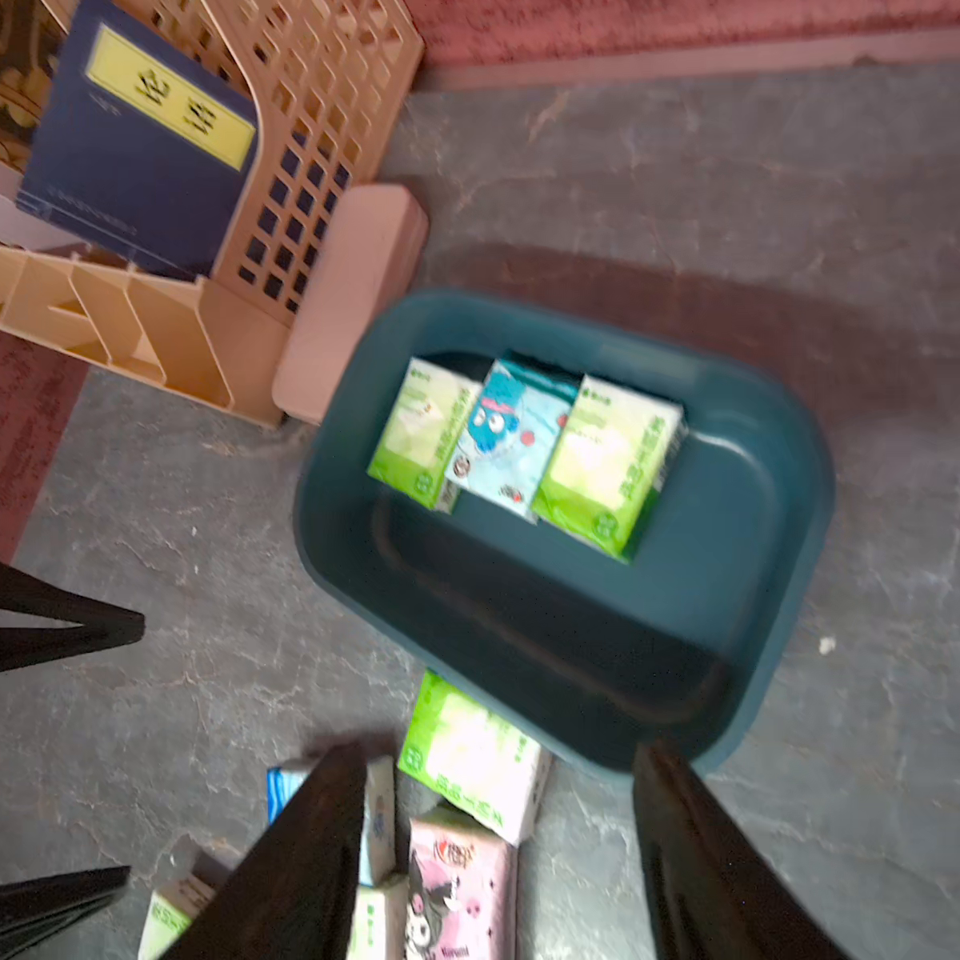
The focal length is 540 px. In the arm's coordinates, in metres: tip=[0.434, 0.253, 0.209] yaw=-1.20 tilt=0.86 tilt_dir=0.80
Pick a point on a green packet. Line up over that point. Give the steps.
Green packet: at (600, 488)
Spot straight below the gripper: (662, 697)
Offset right in the image ≈ -0.017 m
Offset up in the image ≈ 0.090 m
Image right, in the arm's axes = (cos(yaw), sin(yaw)) = (cos(-1.20), sin(-1.20)) = (0.362, -0.932)
Image up, in the arm's axes = (-sin(yaw), cos(yaw)) = (0.932, 0.362)
Move = offset right * image right + offset up * image up = -0.017 * (0.362, -0.932) + 0.090 * (0.932, 0.362) = (0.078, 0.048) m
Goal = tip + move = (0.434, 0.253) + (0.078, 0.048) = (0.512, 0.301) m
Distance to move = sqrt(0.078^2 + 0.048^2) = 0.092 m
Lined up before moving (within 0.02 m)? 0.092 >= 0.02, so no
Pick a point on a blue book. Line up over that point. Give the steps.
Blue book: at (146, 138)
Spot straight below the gripper: (662, 697)
Offset right in the image ≈ -0.283 m
Offset up in the image ≈ 0.317 m
Image right, in the arm's axes = (cos(yaw), sin(yaw)) = (cos(-1.20), sin(-1.20)) = (0.362, -0.932)
Image up, in the arm's axes = (-sin(yaw), cos(yaw)) = (0.932, 0.362)
Move = offset right * image right + offset up * image up = -0.283 * (0.362, -0.932) + 0.317 * (0.932, 0.362) = (0.193, 0.379) m
Goal = tip + move = (0.434, 0.253) + (0.193, 0.379) = (0.627, 0.632) m
Distance to move = sqrt(0.193^2 + 0.379^2) = 0.425 m
Lined up before moving (within 0.02 m)? 0.425 >= 0.02, so no
